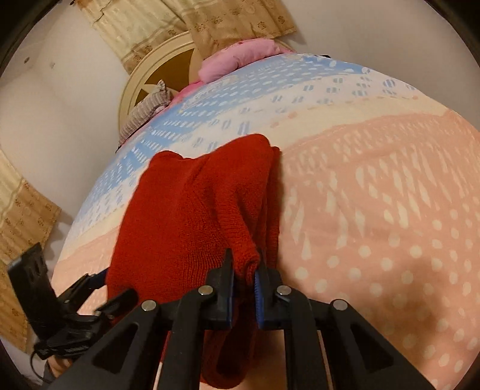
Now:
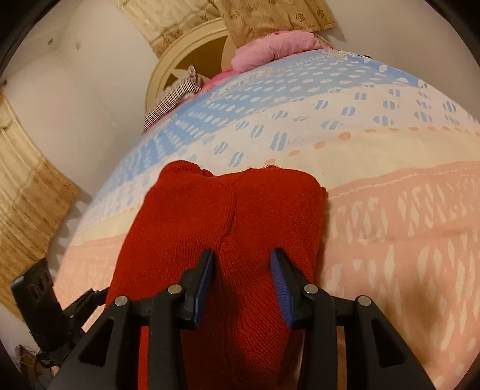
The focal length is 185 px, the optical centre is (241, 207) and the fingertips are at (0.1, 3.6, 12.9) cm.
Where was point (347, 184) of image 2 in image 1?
[294, 143]
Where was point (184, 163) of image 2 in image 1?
[169, 152]
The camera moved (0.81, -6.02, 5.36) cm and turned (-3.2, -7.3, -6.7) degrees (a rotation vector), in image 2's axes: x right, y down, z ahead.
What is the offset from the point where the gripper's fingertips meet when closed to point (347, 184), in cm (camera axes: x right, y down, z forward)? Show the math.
Match in image 1: (294, 143)
Lens distortion: too large to triangulate
Depth by eye ≈ 13.9 cm
Right of the camera ≈ 9.1 cm
Down from the camera ≈ -1.9 cm
From the fingertips = (right, down, depth) - fingertips = (9.1, -1.9, 13.9) - (0.1, 3.6, 12.9) = (9.0, -5.5, 1.0) cm
Between the fingers? no
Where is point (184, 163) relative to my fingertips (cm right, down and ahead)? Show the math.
Match in image 1: (169, 152)
Lens distortion: too large to triangulate
Depth by eye ≈ 24.2 cm
Right of the camera ≈ -7.9 cm
Down from the camera ≈ -6.1 cm
From the fingertips = (right, down, depth) - fingertips = (-7.9, -6.1, 24.2) - (0.1, 3.6, 12.9) = (-8.0, -9.7, 11.3) cm
Between the fingers? no
